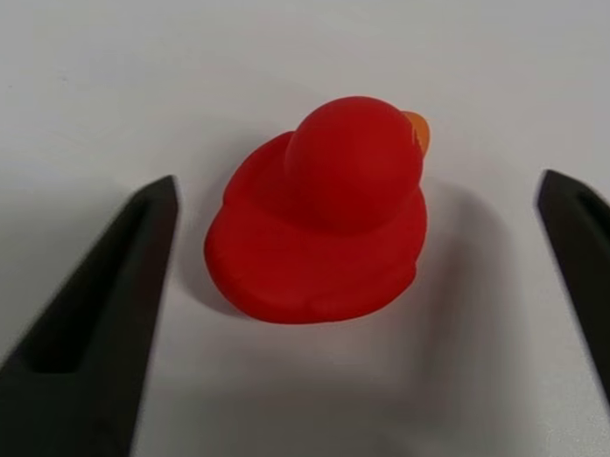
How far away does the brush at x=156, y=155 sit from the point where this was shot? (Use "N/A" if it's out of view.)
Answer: N/A
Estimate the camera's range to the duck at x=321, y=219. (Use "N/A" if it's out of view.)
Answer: 112 mm.
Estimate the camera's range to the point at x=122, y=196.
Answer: 149 mm.
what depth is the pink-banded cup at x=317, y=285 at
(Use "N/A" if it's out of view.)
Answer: N/A
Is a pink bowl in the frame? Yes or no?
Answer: No.
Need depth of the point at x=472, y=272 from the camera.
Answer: 135 mm.
